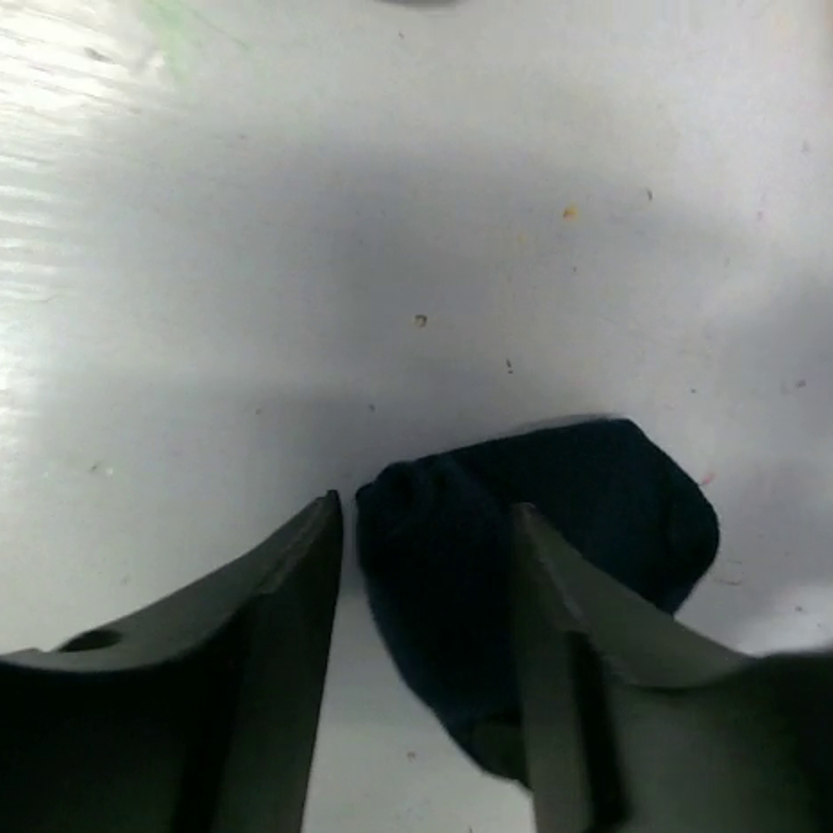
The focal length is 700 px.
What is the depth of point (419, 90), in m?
0.143
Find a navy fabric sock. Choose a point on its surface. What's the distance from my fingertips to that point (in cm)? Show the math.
Where the fingertips would meet: at (425, 516), depth ≈ 14.9 cm
Navy fabric sock: at (433, 526), depth ≈ 15.8 cm
Forward = object depth - fingertip depth = 15.8 - 14.9 = 0.9 cm
Right of the fingertips ≈ 0.1 cm
Down from the fingertips ≈ 0.3 cm
Distance = √(forward² + right² + down²) = √(0.9² + 0.1² + 0.3²) = 1.0 cm
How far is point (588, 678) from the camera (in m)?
0.061
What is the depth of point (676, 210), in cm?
17.4
